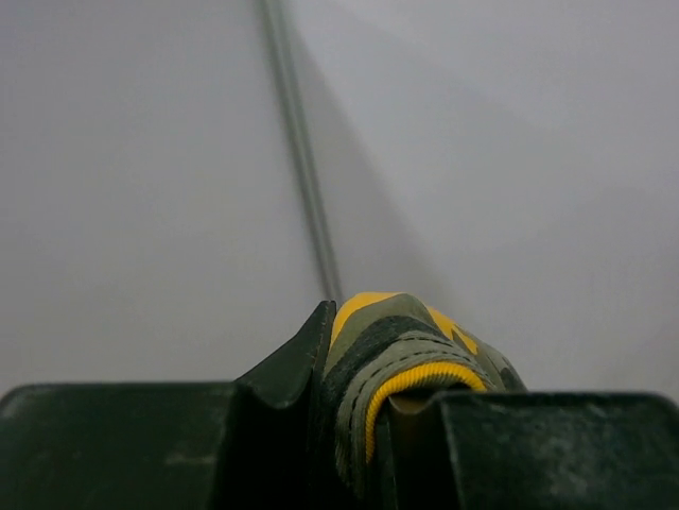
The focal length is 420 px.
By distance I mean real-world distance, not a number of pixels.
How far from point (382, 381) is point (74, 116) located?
42.4cm

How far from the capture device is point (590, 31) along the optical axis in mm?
496

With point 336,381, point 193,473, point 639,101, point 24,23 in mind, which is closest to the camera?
point 193,473

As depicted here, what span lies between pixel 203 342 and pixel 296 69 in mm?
429

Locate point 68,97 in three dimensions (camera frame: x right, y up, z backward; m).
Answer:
(-0.252, 0.144, -0.373)

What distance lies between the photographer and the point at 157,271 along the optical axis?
1.510ft

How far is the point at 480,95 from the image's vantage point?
0.565m

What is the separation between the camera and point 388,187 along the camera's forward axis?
66.7cm

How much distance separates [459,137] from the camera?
59.8 cm

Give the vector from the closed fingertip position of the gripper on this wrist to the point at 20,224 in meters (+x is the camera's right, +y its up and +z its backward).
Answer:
(-0.269, 0.045, -0.189)

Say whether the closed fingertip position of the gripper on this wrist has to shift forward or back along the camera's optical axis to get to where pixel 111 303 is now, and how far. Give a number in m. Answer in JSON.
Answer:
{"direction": "forward", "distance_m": 0.261}

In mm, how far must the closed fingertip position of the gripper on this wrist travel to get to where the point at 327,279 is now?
633

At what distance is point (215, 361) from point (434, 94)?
0.474 m

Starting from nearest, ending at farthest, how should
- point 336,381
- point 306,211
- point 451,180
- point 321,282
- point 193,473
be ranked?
point 193,473
point 336,381
point 451,180
point 306,211
point 321,282

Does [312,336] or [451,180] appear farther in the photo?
[451,180]

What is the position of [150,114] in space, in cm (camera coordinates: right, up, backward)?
(-21.4, 15.5, -45.3)

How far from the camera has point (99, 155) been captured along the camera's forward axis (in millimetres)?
399

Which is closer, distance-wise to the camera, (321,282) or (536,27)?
(536,27)

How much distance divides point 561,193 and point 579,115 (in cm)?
10.6

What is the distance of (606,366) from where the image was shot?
660mm

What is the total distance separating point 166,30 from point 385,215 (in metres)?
0.398

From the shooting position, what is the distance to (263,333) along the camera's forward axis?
637 mm

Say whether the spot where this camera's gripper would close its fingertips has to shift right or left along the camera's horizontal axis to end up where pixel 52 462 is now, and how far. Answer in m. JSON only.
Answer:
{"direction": "left", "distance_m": 0.023}

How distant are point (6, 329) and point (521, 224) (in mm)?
618

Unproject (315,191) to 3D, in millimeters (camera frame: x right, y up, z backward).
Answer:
(-50, 110, -716)

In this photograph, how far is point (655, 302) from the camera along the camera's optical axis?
596 millimetres

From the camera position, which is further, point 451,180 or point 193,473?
point 451,180
